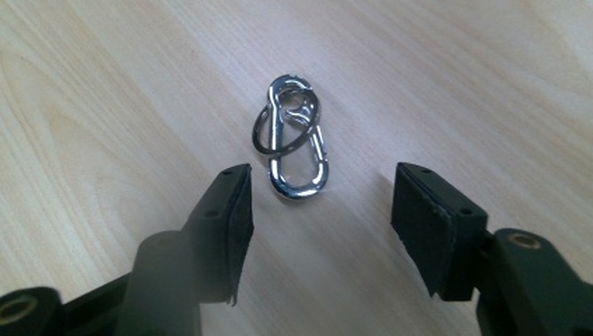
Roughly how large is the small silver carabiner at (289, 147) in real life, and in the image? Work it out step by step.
Actual size: about 4.7 cm
Endpoints: (278, 77), (297, 197)
Size in the image = sqrt((297 - 278)^2 + (197 - 77)^2) = 121 px
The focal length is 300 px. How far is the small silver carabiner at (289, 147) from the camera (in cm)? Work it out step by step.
Depth = focal length * actual size / size in the image = 300 * 4.7 / 121 = 11.7 cm
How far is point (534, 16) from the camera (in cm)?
12.3
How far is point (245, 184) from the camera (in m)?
0.09
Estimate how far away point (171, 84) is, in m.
0.13
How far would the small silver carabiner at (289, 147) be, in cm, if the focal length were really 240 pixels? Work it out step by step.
Depth = focal length * actual size / size in the image = 240 * 4.7 / 121 = 9.3 cm
